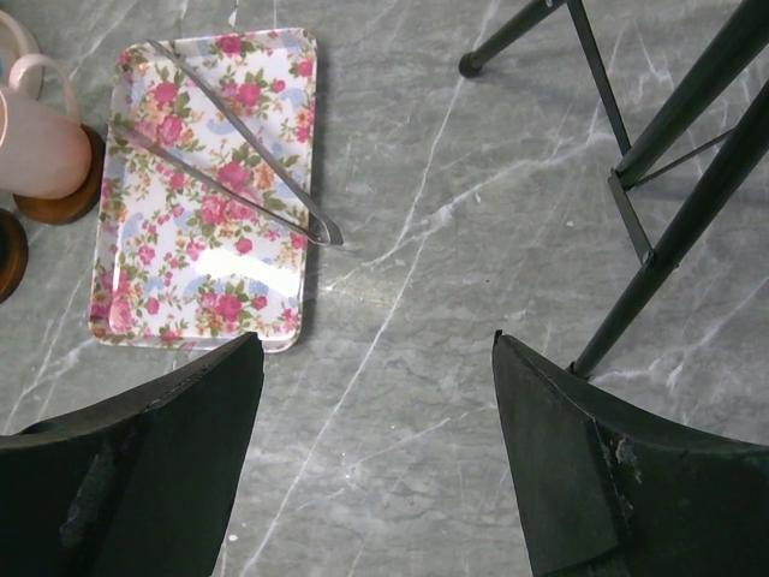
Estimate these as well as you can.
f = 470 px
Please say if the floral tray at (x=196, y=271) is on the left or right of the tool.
left
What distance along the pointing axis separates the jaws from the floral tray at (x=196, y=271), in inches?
8.2
